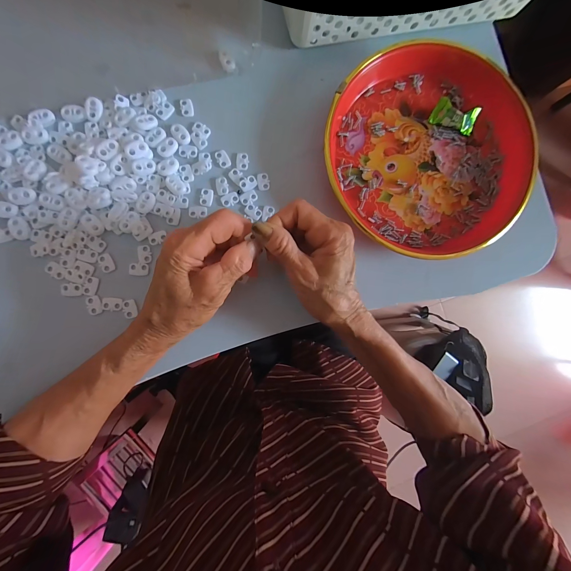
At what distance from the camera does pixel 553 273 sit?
1.31 meters

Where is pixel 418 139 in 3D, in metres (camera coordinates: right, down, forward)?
(0.147, -0.162, 0.288)

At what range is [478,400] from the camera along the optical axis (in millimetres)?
630

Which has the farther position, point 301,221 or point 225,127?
point 225,127

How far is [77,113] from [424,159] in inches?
14.27

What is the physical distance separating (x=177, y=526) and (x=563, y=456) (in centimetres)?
195.0

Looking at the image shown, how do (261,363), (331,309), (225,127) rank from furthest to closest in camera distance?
(261,363)
(225,127)
(331,309)

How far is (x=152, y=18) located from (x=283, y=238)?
0.29 m

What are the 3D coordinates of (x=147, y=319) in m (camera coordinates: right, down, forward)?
(-0.104, 0.026, 0.197)

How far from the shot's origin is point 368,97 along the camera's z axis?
0.29 m

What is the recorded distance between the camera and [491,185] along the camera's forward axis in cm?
29.1

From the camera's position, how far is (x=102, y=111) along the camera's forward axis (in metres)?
0.26

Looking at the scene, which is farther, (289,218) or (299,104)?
(299,104)

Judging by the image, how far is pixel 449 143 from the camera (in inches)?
11.48

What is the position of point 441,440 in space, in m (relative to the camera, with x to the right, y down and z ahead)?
(0.147, 0.147, 0.246)

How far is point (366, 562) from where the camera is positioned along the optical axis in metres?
0.18

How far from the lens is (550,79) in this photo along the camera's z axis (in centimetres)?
114.7

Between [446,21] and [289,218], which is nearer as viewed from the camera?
[289,218]

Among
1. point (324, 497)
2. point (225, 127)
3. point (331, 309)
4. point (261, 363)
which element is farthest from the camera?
point (261, 363)

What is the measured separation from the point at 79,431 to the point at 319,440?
0.781ft

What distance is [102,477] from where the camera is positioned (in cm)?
73.2

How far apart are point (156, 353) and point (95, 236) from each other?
136 mm

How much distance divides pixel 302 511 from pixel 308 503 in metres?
0.01
